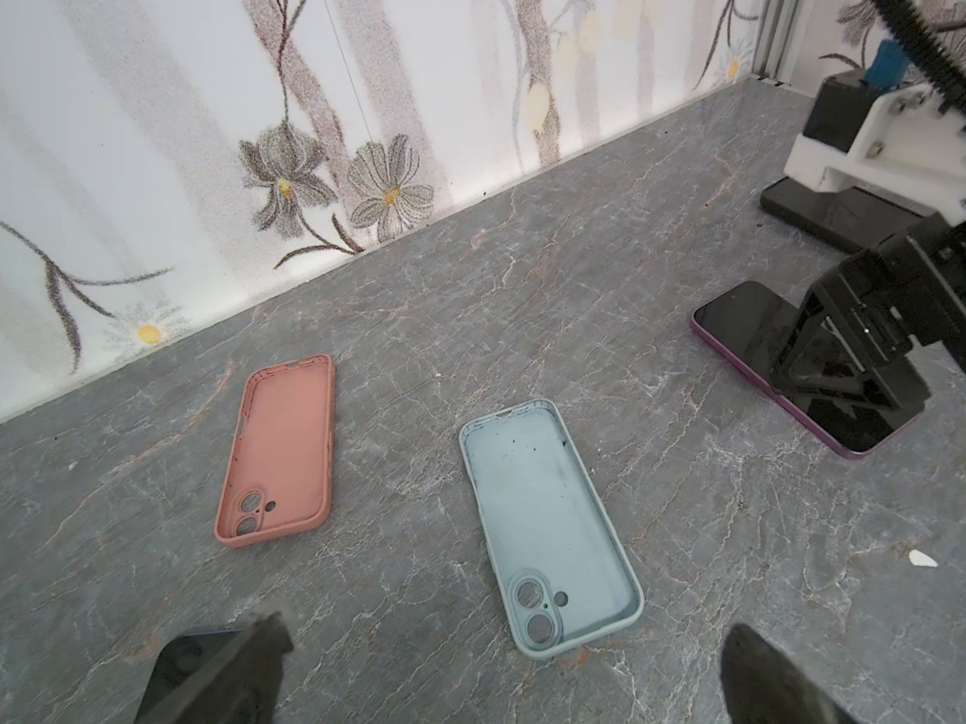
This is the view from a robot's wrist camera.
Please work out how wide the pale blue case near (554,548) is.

0.077 metres

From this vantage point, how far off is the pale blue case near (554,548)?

0.267 metres

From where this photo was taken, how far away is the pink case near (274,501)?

0.310 metres

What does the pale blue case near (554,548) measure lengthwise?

0.151 metres

